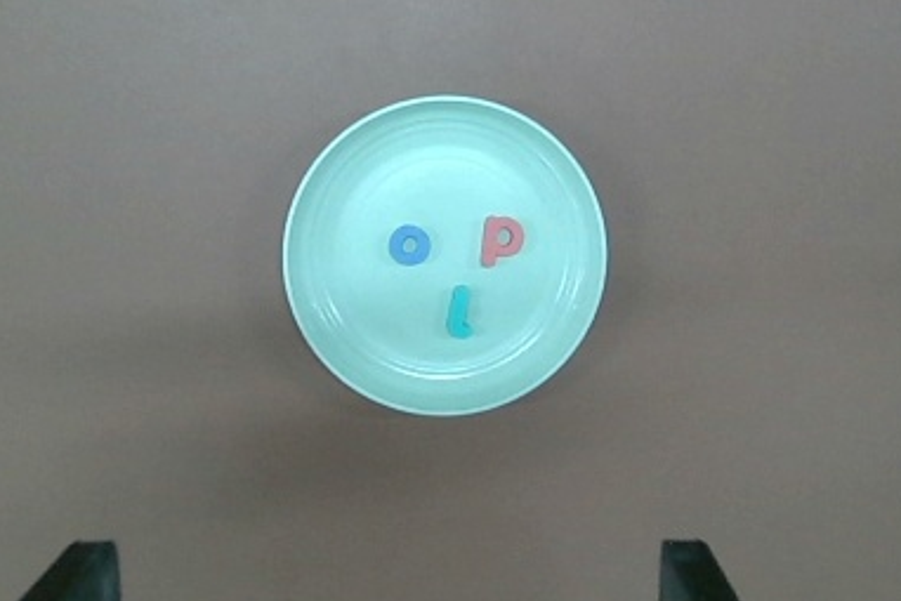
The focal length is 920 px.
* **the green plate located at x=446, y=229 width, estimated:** 19.6 cm.
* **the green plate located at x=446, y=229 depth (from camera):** 57.8 cm.
